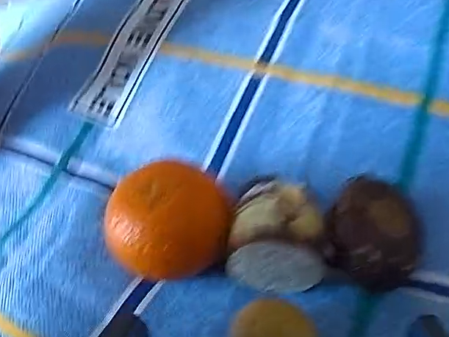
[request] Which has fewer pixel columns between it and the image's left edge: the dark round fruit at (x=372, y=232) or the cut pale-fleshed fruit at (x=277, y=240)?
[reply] the cut pale-fleshed fruit
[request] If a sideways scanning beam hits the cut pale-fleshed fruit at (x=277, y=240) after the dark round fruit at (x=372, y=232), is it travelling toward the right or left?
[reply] left
